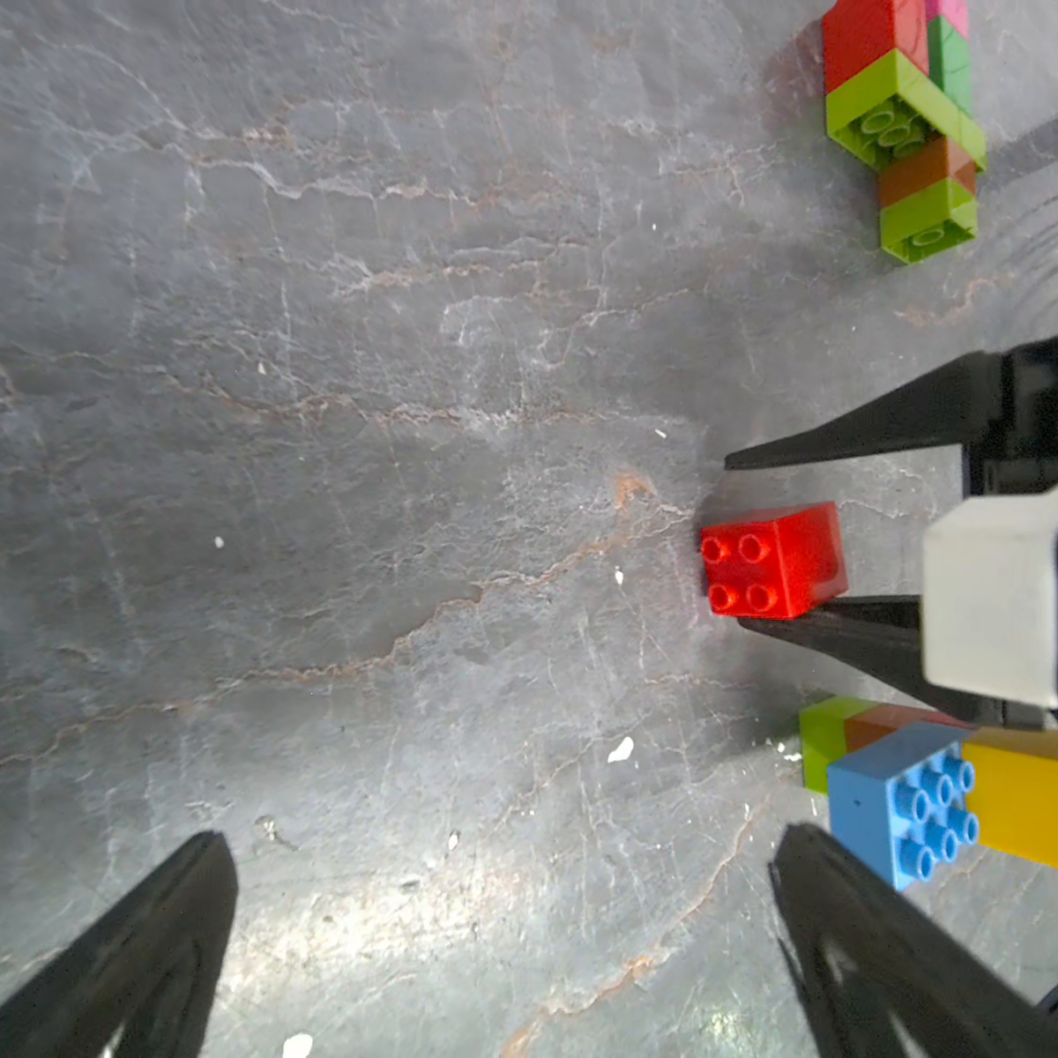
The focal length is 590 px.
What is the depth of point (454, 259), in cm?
17.3
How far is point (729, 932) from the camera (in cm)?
22.0
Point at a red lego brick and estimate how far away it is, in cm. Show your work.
Location: (772, 556)
Edge pixels: (707, 574), (842, 555)
Apparent size = sqrt((842 - 707)^2 + (574 - 555)^2) = 136 px
Actual size: about 4.8 cm
Distance = focal length * actual size / apparent size = 590 * 4.8 / 136 = 20.8 cm
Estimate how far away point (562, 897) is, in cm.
18.1
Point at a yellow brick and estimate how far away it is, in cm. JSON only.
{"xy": [1048, 795], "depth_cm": 18.0}
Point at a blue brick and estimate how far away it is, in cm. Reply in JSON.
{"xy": [902, 784], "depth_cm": 18.0}
